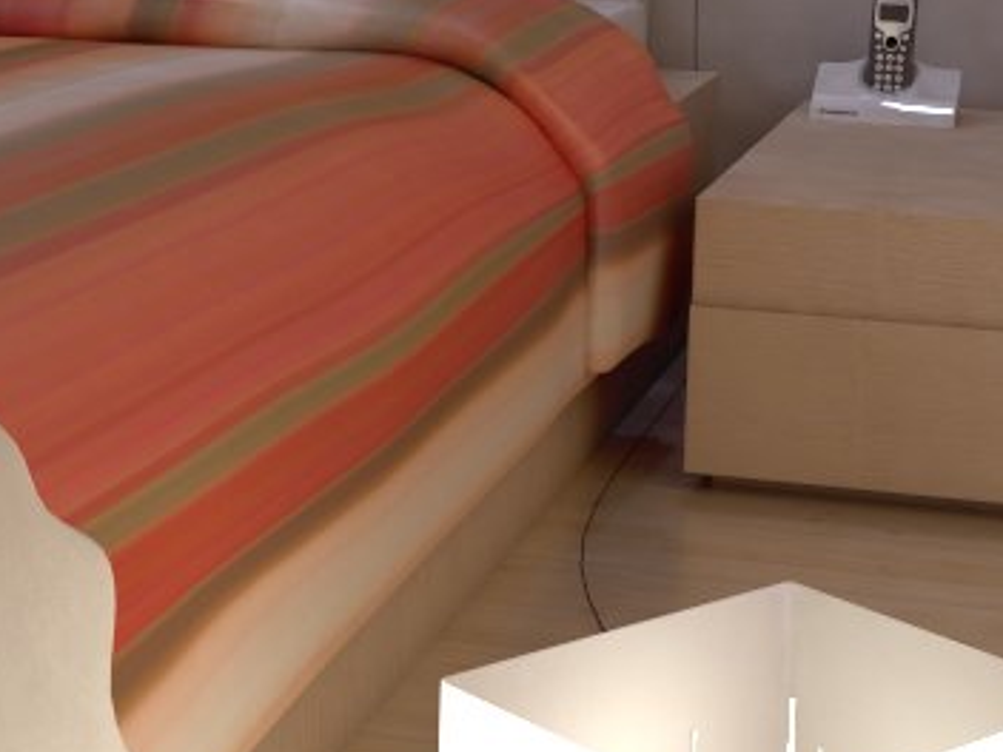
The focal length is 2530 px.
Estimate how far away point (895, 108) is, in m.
3.361
